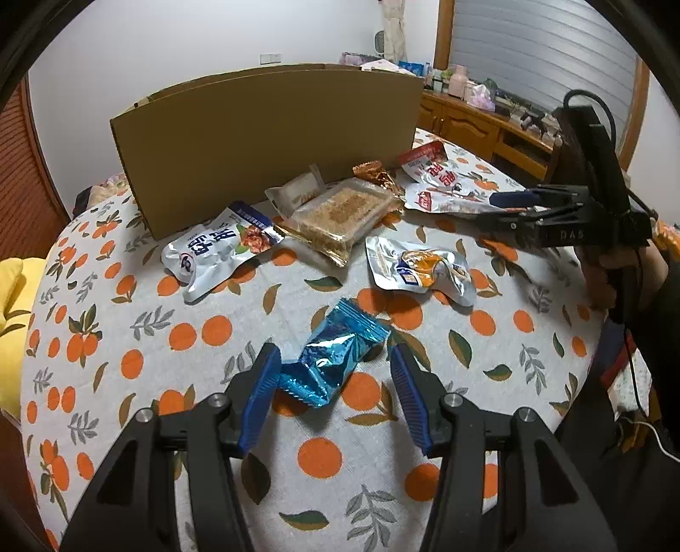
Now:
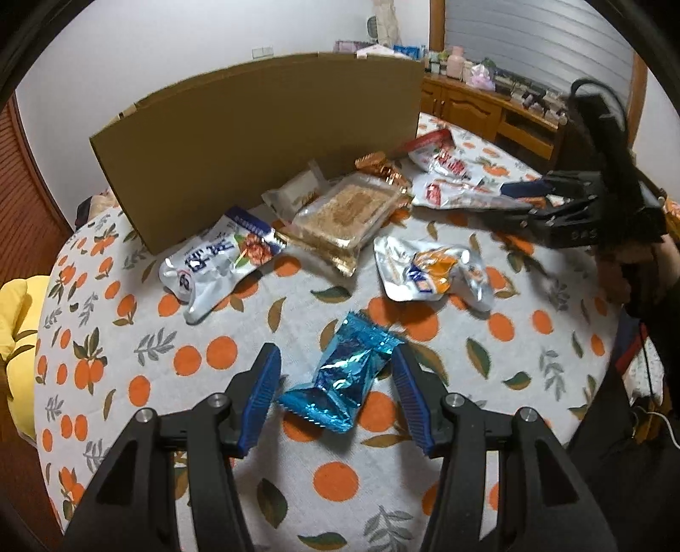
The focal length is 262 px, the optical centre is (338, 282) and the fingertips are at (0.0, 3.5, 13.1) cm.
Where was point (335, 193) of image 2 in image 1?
[332, 194]
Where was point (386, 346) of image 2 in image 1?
[372, 333]
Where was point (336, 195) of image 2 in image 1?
[333, 196]
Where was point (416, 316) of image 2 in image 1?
[401, 307]
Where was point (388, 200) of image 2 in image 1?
[381, 203]
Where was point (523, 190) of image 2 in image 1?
[511, 201]
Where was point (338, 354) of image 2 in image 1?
[324, 335]
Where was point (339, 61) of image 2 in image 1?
[344, 72]
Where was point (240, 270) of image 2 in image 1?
[240, 257]
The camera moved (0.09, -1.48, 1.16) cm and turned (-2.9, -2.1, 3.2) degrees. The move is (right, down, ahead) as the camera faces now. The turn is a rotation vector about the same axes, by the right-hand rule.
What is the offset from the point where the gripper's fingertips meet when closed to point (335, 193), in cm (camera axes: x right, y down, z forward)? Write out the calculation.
Same point in image 1: (332, 194)
Lens distortion: small
With the camera's turn undone = (332, 194) rotated by (2.9, 2.1, -3.2) degrees = (336, 179)
Disparity in y = 179 - 193 = -14 px
Pixels from centre = 179 - 282 = -103 px
Depth = (focal length * move down - pixels from centre * move ahead) / disparity = (262 * (-1.48) - (-103) * 1.16) / (-14) = (-387.76 - (-119.48)) / (-14) = -268.28 / (-14) = 19.2 cm
Right of the camera: about -0.2 cm
Down from the camera: about -6.8 cm
From the fingertips = (right, down, depth) - fingertips = (-0.2, -6.8, 19.2) - (0.0, 3.5, 13.1) = (-0.2, -10.3, 6.1) cm
Between the fingers? no
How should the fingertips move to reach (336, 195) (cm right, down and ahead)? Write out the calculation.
Same point in image 1: (333, 196)
Lens distortion: small
With the camera's turn undone = (333, 196) rotated by (2.9, 2.1, -3.2) degrees = (337, 181)
Disparity in y = 181 - 195 = -14 px
Pixels from centre = 181 - 282 = -101 px
Depth = (focal length * move down - pixels from centre * move ahead) / disparity = (262 * (-1.48) - (-101) * 1.16) / (-14) = (-387.76 - (-117.16)) / (-14) = -270.6 / (-14) = 19.3 cm
Right of the camera: about -0.1 cm
Down from the camera: about -6.7 cm
From the fingertips = (right, down, depth) - fingertips = (-0.1, -6.7, 19.3) - (0.0, 3.5, 13.1) = (-0.1, -10.2, 6.2) cm
Between the fingers? no
